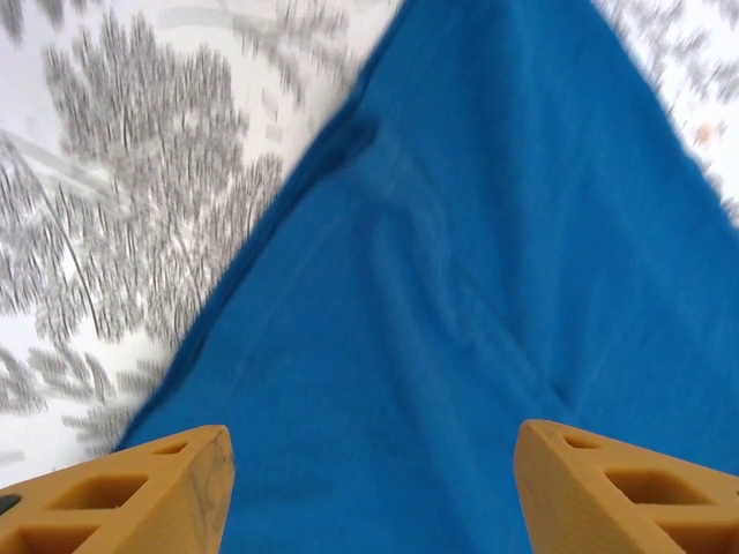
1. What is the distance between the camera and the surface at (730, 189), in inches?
11.0 in
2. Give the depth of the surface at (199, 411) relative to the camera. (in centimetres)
16.8 cm
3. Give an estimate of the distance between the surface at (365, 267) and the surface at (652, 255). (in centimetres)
17.2 cm
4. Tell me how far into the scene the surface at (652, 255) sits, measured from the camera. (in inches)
9.8 in
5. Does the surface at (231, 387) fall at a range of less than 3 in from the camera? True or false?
false
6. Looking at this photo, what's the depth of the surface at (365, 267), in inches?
7.2 in
